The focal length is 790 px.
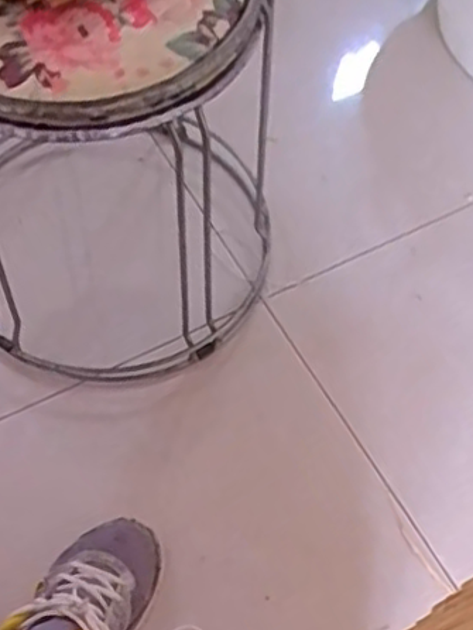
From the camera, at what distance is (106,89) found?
22.82 inches

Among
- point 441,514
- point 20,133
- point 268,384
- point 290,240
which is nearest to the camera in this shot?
point 20,133

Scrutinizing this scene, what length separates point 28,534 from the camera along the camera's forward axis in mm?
753

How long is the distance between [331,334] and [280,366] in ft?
0.238

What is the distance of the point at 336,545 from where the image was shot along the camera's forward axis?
75.3 cm

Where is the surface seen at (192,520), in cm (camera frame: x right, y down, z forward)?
(-4.4, 20.7, 76.8)

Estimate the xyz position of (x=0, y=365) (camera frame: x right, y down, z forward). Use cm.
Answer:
(-24.9, 5.6, 83.3)

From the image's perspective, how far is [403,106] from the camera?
112.4cm

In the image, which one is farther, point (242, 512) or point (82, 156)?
point (82, 156)

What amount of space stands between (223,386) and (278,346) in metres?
0.076

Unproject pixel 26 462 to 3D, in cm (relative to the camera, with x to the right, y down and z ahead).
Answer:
(-21.6, 15.2, 78.9)

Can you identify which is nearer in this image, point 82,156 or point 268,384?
point 268,384

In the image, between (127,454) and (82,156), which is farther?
(82,156)

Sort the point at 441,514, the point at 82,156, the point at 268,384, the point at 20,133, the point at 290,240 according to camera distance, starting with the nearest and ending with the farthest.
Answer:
the point at 20,133
the point at 441,514
the point at 268,384
the point at 290,240
the point at 82,156

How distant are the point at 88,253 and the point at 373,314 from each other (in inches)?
14.43

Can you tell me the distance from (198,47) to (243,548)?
1.443ft

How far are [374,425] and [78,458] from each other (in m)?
0.312

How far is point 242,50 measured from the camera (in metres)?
0.637

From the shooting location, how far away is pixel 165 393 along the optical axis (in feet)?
2.755

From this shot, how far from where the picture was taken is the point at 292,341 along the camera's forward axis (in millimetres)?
877

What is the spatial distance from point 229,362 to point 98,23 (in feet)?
1.205

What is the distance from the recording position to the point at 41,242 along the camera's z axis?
3.399 ft

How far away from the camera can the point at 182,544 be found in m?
0.746
